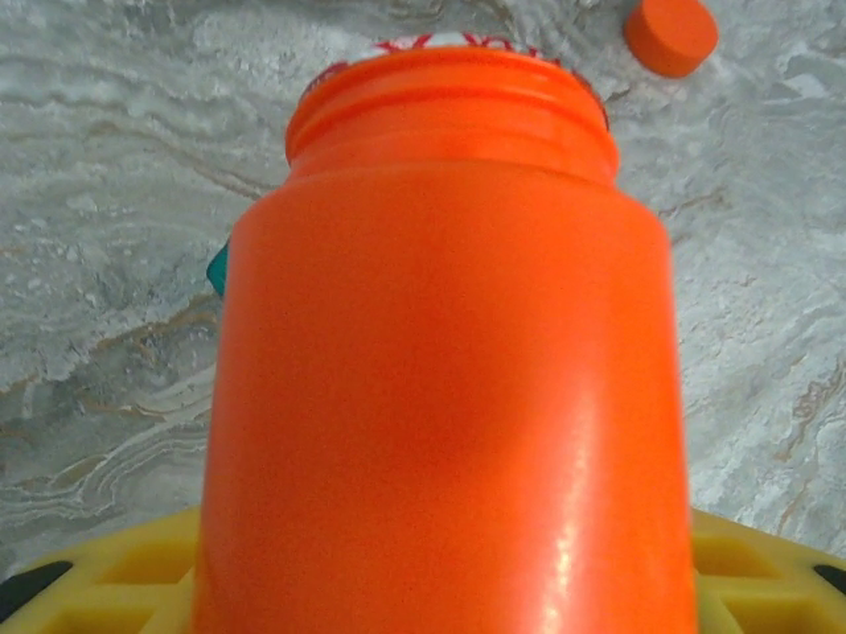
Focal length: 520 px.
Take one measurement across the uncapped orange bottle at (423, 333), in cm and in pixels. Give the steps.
Actual size ~ 5.5 cm
Endpoints: (222, 333), (676, 333)
Size in the image = 676 - 222 = 454 px
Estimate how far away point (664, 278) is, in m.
0.064
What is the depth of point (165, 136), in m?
0.213
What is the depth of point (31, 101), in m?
0.202
